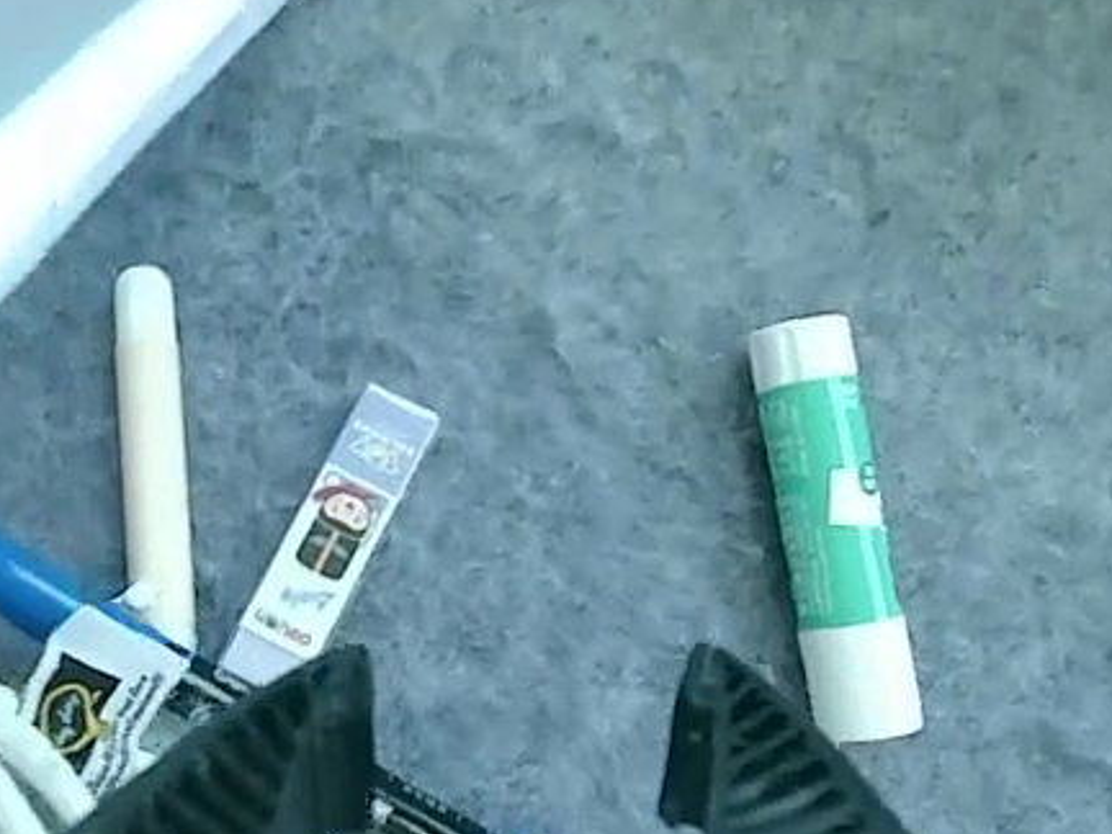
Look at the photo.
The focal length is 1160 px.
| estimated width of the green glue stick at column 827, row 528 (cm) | 1.9 |
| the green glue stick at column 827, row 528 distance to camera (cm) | 22.1 |
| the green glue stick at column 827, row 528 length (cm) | 8.1 |
